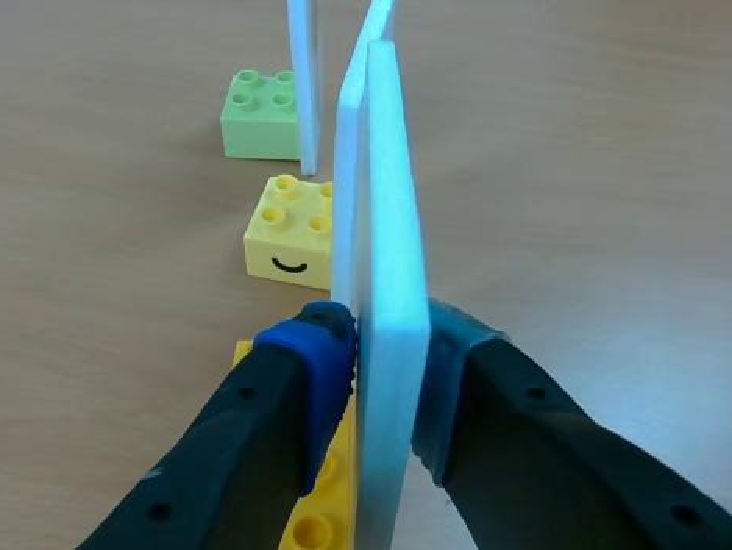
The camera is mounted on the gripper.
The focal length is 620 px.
What is the distance between the camera and the spot at pixel (380, 135)?
1) 5.4 centimeters
2) 10.0 centimeters

2

Judging from the image, how far is the yellow brick located at (312, 539) from the spot at pixel (380, 135)?
1) 4.1 centimeters
2) 8.8 centimeters

2

Depth of the spot at pixel (529, 483) from the viewer?
1) 16.7 centimeters
2) 8.0 centimeters
3) 34.9 centimeters

2

Depth to the yellow brick located at (312, 539), please.
1) 13.3 centimeters
2) 6.3 centimeters

1

What's the spatial distance between the spot at pixel (72, 428) and the spot at pixel (678, 392)?
1) 9.9 centimeters
2) 18.2 centimeters
3) 33.2 centimeters
4) 5.4 centimeters

2

Estimate the depth separation of the spot at pixel (678, 392) relative to the spot at pixel (333, 403).
1) 9.4 centimeters
2) 16.0 centimeters

1

